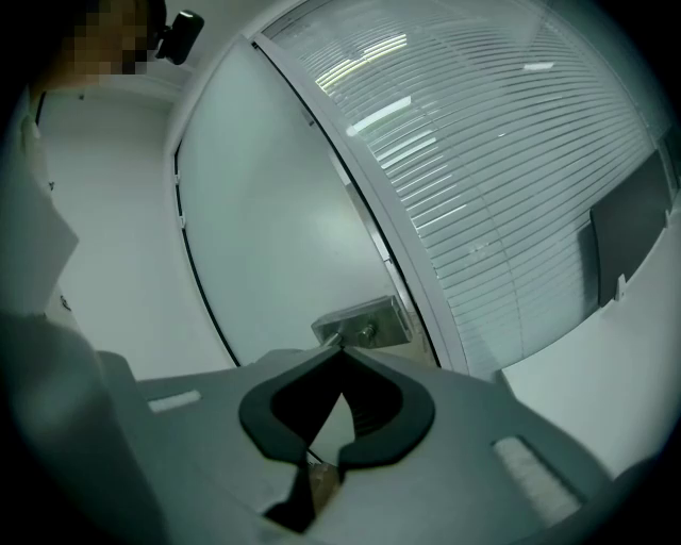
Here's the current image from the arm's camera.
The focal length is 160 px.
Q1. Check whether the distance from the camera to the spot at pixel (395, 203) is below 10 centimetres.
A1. nope

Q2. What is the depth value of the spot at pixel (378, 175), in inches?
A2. approx. 10.7 inches

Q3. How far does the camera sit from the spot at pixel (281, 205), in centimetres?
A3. approx. 40.0 centimetres

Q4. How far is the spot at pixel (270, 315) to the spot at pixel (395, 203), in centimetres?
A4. approx. 48.4 centimetres

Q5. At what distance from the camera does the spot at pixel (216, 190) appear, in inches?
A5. approx. 19.8 inches

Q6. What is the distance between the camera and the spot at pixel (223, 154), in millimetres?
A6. approx. 461 millimetres

